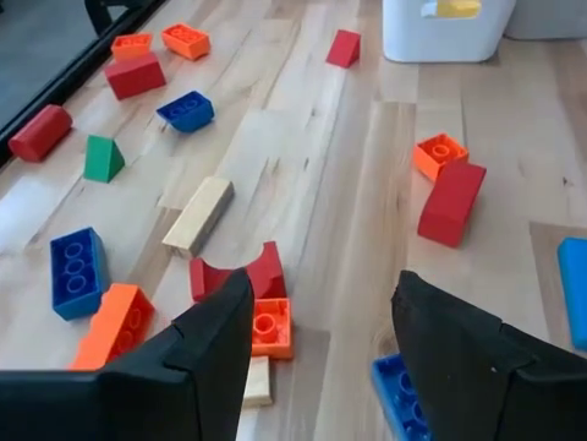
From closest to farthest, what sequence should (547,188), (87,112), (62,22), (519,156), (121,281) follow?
(121,281) < (547,188) < (519,156) < (87,112) < (62,22)

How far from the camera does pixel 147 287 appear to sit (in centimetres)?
28.8

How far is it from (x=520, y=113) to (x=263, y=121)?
0.25 m

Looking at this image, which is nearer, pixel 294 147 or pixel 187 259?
pixel 187 259

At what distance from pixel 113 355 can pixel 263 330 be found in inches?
3.56

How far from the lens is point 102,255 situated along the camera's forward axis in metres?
0.30

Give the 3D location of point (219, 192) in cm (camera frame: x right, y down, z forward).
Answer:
(-6.1, -2.3, 32.6)

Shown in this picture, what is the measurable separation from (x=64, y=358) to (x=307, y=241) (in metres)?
0.19

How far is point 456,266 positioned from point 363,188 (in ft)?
0.33

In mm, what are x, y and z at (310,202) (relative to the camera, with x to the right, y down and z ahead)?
(13, -15, 331)

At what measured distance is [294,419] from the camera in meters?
0.22

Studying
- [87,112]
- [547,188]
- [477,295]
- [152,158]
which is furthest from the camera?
[87,112]

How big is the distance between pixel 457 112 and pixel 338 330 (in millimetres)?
261

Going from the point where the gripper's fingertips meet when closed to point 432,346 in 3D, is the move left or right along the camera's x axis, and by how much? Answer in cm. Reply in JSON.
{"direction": "right", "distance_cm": 2.1}

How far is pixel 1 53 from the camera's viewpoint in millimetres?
2546

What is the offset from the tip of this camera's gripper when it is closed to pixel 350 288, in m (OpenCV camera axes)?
(0.032, 0.027, 0.166)

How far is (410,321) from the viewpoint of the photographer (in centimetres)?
9.2

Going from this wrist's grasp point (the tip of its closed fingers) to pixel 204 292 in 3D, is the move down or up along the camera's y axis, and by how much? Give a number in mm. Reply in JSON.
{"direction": "down", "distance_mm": 25}

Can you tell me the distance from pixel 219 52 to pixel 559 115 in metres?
0.39

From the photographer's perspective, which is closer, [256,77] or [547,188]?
[547,188]

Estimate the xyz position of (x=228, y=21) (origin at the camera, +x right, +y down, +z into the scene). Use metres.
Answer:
(-0.095, -0.288, 0.571)

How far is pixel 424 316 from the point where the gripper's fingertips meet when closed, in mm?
32

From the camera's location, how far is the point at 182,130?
0.40m

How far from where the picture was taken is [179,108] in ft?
1.30

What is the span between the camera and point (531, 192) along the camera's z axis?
31.9 centimetres

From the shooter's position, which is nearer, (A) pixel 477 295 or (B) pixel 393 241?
(A) pixel 477 295

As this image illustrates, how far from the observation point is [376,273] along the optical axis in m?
0.28
